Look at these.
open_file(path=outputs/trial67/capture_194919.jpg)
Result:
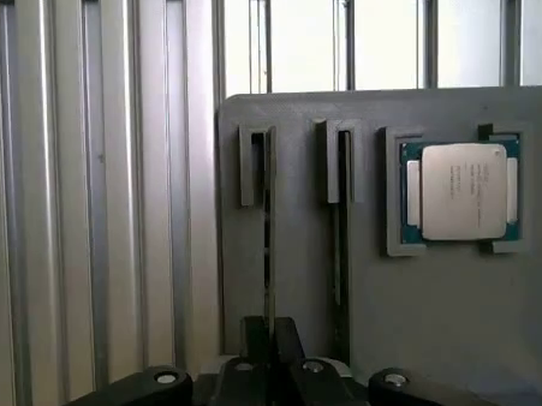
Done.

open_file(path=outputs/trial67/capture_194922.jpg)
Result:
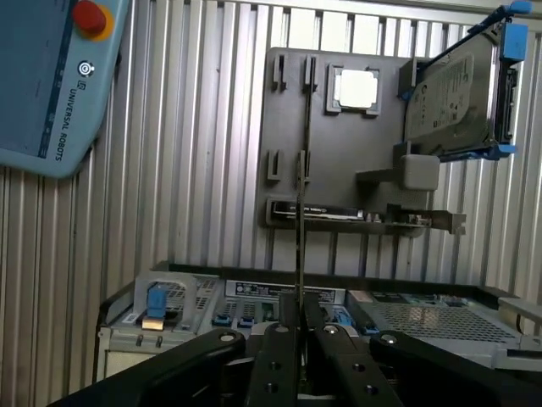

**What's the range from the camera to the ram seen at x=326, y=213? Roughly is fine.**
~33 cm

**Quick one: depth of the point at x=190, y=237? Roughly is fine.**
~41 cm

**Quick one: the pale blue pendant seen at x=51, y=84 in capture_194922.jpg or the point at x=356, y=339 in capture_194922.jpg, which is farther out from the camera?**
the pale blue pendant seen at x=51, y=84 in capture_194922.jpg

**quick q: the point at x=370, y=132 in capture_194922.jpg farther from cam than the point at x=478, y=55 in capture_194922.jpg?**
yep

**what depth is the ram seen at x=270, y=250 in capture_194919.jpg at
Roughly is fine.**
~22 cm

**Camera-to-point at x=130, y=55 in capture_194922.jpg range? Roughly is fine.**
~40 cm

